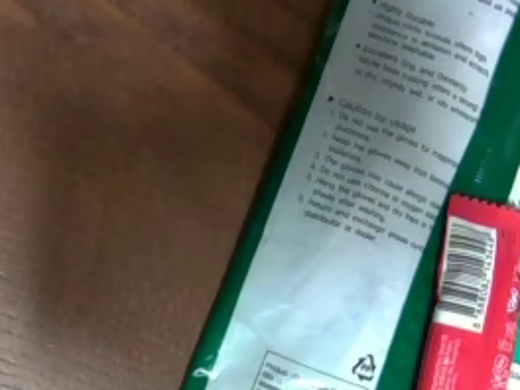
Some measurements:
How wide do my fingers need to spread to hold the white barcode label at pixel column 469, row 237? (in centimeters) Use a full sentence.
Width-wise, the white barcode label at pixel column 469, row 237 comes in at 1.5 cm.

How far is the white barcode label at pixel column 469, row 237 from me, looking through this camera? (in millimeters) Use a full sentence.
Measured from the camera, the white barcode label at pixel column 469, row 237 is 195 mm away.

